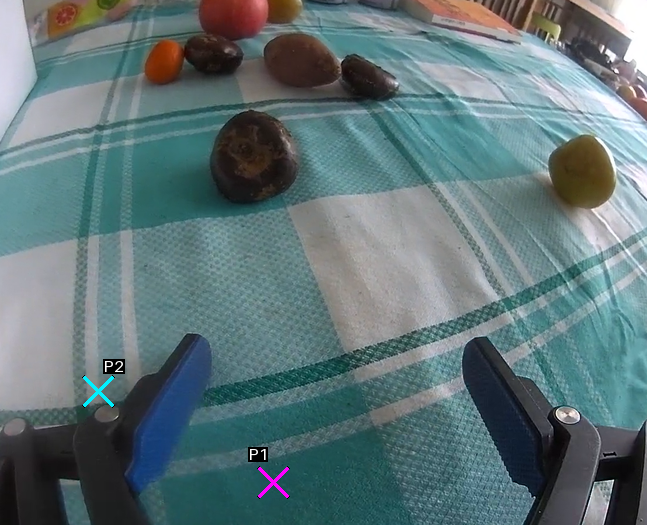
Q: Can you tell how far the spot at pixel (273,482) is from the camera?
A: 0.097 m
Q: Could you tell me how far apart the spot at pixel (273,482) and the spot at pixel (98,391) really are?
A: 0.067 m
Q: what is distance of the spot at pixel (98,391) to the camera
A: 0.103 m
